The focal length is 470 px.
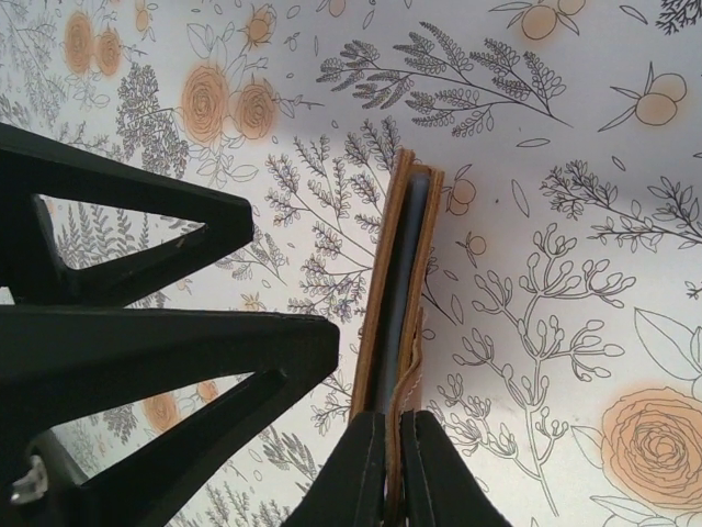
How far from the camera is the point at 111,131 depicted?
32.3 centimetres

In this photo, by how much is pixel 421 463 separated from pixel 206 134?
234mm

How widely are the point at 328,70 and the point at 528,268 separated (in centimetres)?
12.0

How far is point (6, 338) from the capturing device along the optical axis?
7.3 cm

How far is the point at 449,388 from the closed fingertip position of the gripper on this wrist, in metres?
0.095

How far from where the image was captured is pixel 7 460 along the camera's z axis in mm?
73

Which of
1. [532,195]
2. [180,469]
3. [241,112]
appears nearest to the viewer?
[180,469]

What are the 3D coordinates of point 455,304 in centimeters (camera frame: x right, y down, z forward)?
(4.1, 1.6, 17.8)

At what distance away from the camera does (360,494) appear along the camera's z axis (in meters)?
0.061

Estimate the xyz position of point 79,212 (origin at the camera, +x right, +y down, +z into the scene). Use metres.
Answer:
(-0.198, -0.037, 0.362)

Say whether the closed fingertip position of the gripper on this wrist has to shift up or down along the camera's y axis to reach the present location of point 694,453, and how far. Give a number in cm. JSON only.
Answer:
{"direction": "down", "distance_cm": 2.3}

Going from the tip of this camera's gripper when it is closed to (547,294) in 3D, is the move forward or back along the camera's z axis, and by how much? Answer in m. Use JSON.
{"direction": "forward", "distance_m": 0.061}

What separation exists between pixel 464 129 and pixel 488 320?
0.071 metres

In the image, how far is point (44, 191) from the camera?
0.137m

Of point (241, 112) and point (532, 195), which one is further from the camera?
point (241, 112)

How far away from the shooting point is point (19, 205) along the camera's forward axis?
137 millimetres

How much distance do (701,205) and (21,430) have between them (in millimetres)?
163

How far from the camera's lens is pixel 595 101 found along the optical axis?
14.1cm

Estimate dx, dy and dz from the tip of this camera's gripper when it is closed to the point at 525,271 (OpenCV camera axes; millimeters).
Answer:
(51, -32, 66)

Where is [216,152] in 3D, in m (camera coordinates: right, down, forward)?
(-0.071, -0.059, 0.258)

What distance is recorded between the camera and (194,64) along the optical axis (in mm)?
262

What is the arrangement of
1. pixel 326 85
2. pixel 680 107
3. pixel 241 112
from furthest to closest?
pixel 241 112 > pixel 326 85 > pixel 680 107

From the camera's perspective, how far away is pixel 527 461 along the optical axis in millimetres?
166

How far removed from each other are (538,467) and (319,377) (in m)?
0.099

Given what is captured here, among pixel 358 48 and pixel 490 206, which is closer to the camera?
pixel 490 206

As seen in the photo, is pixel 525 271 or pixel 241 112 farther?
pixel 241 112

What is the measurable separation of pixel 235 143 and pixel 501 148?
143mm
